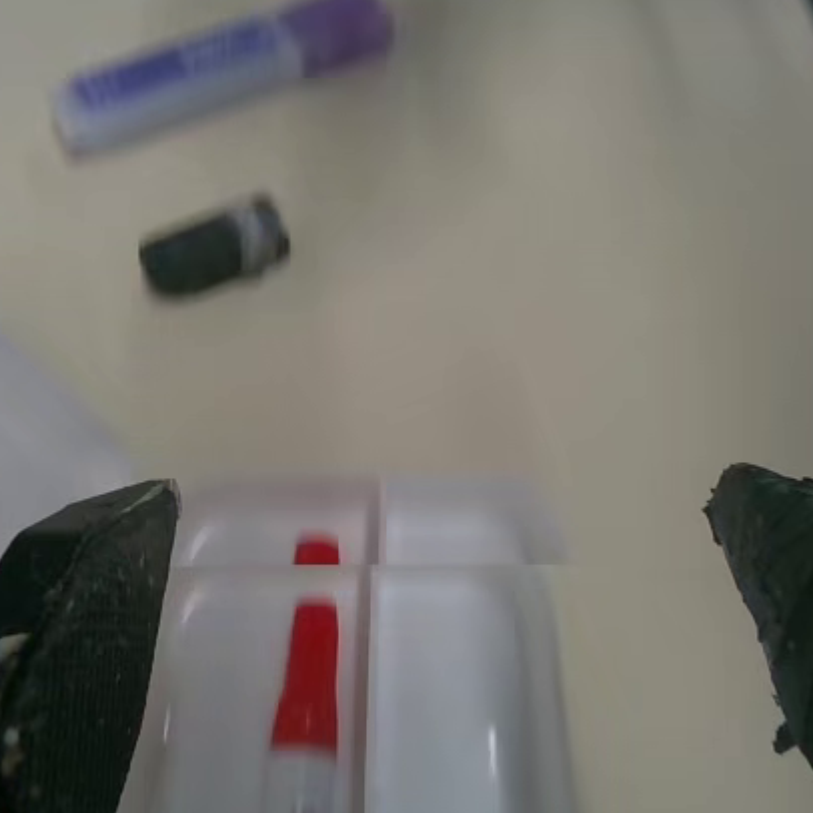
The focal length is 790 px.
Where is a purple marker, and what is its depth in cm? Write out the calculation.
Pixel: (339, 29)
Edges: (57, 126), (386, 10)
Size in the image = √((386 - 57)² + (126 - 10)²) = 349 px
Physical size ≈ 11.2 cm
Distance from the camera = focal length × physical size / size in the image = 790 × 11.2 / 349 = 25.4 cm
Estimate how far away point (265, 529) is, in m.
0.182
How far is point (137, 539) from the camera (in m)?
0.087
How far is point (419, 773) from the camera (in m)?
0.157
